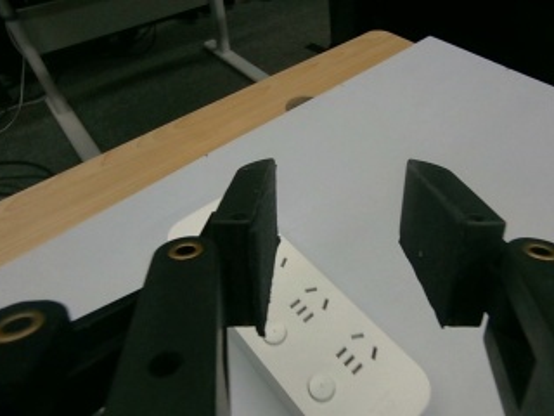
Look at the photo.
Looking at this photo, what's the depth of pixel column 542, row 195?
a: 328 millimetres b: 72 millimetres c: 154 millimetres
a

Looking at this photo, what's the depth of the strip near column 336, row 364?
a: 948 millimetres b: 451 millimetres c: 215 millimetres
c

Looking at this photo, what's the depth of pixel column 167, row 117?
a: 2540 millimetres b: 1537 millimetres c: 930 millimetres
b

